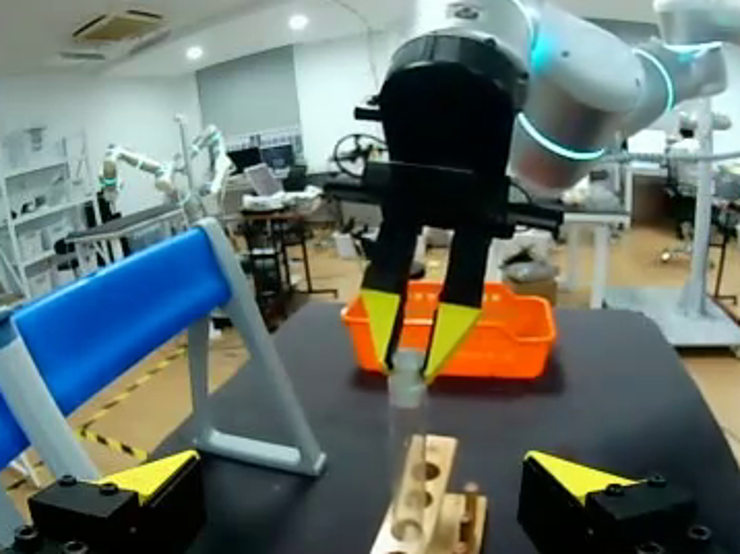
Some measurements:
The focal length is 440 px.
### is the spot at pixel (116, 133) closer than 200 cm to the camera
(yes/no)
No

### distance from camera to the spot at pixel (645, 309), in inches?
It's about 86.4 in away.

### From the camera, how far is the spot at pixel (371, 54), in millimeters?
The depth is 5084 mm.

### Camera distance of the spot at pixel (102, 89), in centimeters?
Looks like 430.0 cm.

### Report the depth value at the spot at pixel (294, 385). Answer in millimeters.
608 mm from the camera.

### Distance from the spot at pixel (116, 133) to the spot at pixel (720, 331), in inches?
The distance is about 241.0 in.

